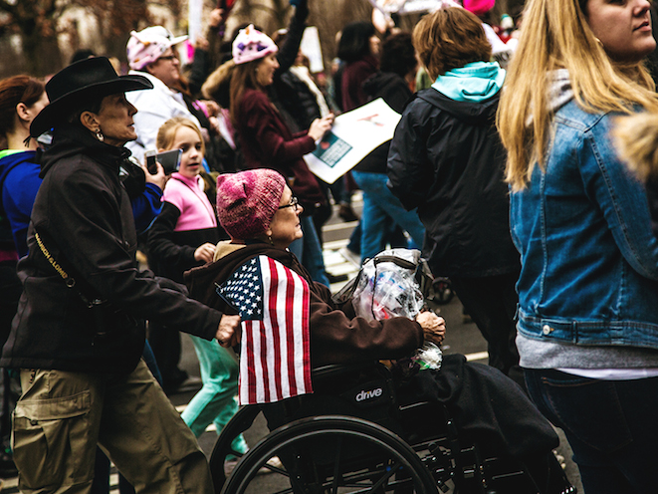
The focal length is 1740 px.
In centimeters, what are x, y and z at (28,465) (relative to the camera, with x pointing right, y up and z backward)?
(-107, -78, -623)

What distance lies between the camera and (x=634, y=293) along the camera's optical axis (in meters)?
4.38

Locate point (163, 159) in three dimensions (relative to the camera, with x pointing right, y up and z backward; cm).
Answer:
(-77, 41, -817)

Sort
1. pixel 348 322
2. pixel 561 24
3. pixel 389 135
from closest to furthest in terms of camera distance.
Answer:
pixel 561 24 → pixel 348 322 → pixel 389 135

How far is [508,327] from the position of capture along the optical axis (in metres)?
8.43

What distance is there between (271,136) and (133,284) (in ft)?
17.2

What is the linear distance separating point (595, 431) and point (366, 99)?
36.4 feet

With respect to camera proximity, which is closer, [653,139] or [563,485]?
[653,139]

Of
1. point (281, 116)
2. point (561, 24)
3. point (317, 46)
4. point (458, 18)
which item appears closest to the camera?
point (561, 24)

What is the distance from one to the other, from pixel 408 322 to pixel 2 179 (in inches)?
107

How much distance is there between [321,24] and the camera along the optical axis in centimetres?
5824

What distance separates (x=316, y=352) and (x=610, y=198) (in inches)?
80.0

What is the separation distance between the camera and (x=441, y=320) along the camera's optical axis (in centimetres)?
635

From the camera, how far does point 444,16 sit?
27.5ft

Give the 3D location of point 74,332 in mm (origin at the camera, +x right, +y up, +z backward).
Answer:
(-923, -308, -6337)

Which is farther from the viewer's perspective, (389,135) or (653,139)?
(389,135)

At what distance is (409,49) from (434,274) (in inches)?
195

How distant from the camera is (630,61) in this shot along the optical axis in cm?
480

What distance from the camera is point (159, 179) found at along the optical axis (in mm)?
8011

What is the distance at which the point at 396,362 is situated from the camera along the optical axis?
636 cm

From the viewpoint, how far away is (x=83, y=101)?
6517mm

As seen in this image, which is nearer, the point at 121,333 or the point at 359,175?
the point at 121,333

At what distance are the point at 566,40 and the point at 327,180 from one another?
6.54 m
